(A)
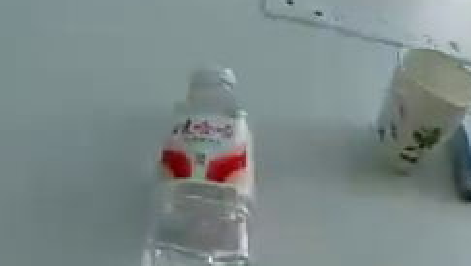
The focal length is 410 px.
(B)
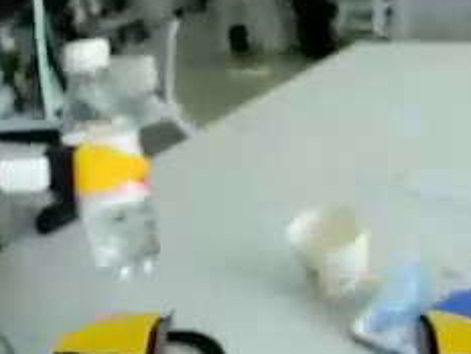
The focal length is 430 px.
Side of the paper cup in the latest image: right.
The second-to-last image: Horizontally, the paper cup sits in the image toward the right.
